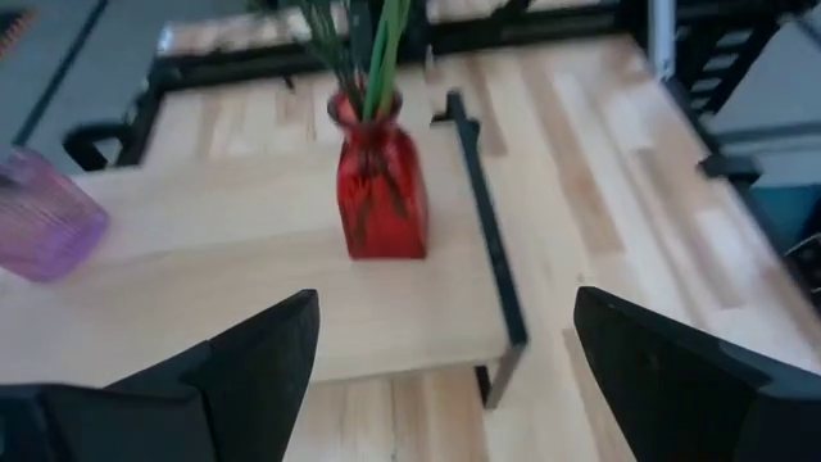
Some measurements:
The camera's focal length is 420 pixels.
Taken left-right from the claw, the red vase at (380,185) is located 3 cm left.
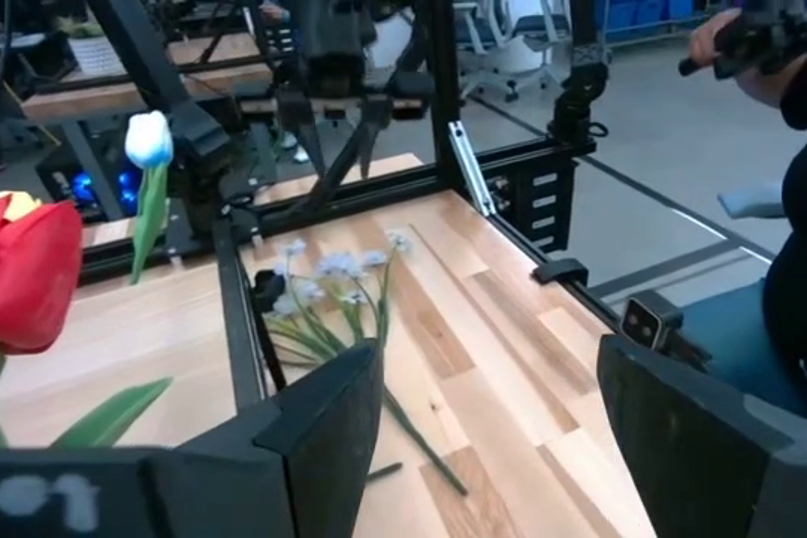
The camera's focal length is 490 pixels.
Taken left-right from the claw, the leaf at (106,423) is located 12 cm left.
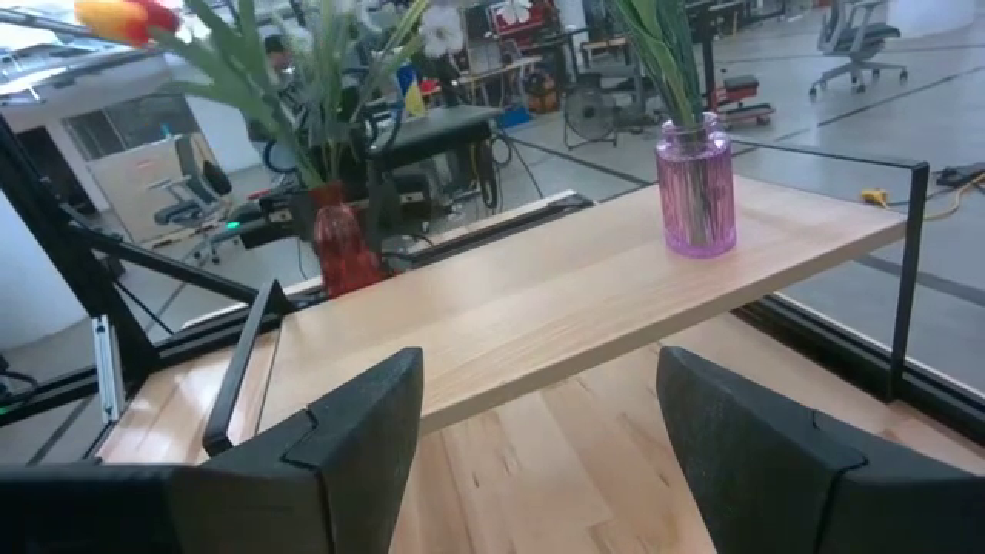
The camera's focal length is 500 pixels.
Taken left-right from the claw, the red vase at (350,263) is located 16 cm left.
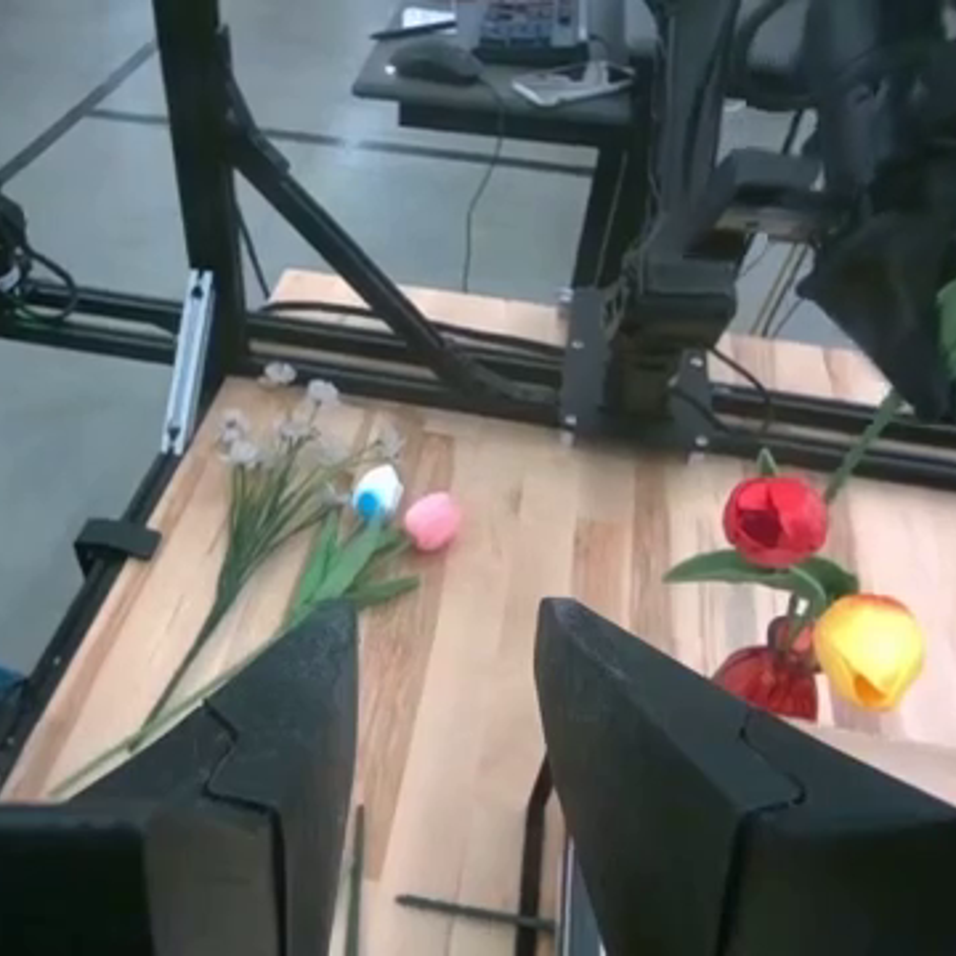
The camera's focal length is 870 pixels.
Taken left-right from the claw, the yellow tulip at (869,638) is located 15 cm right.
